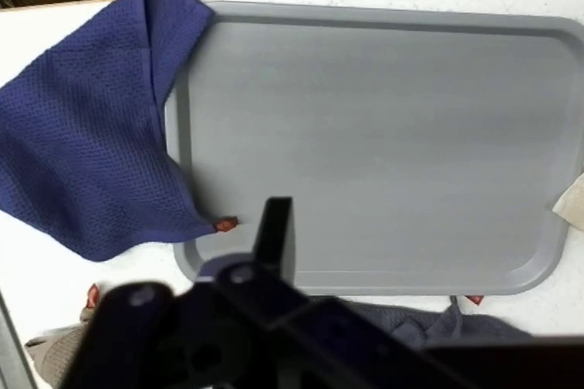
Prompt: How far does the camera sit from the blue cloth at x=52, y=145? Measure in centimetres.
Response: 51.2 centimetres.

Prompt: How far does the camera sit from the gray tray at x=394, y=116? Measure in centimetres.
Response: 55.5 centimetres.

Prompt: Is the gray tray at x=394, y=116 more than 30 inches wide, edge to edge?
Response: No.

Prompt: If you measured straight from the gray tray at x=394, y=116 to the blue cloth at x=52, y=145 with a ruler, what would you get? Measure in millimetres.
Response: 320 millimetres.

